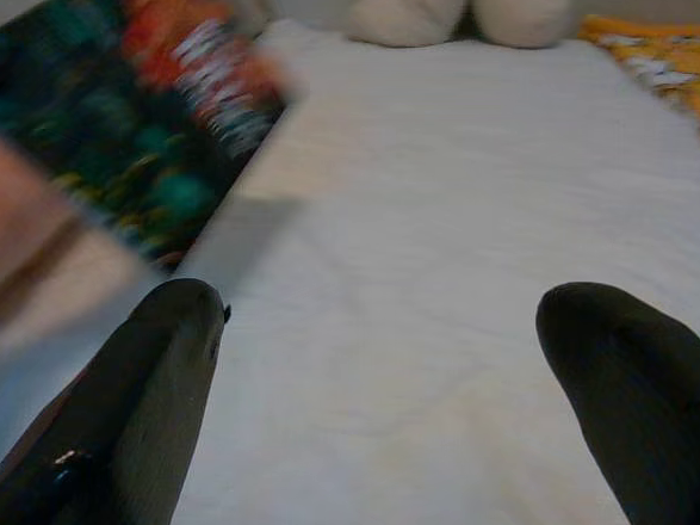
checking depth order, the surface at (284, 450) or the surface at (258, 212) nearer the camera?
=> It's the surface at (284, 450).
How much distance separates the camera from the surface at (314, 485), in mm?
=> Roughly 251mm.
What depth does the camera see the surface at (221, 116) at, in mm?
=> It's roughly 351mm from the lens.
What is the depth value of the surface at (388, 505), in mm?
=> It's 244mm away.
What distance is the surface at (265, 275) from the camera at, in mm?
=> It's about 380mm away.
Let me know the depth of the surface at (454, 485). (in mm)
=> The surface at (454, 485) sits about 250mm away.
